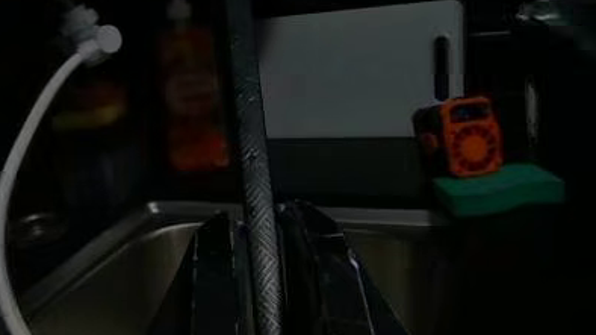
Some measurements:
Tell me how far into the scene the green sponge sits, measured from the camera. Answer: 60.7 cm
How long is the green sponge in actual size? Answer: 11.8 cm
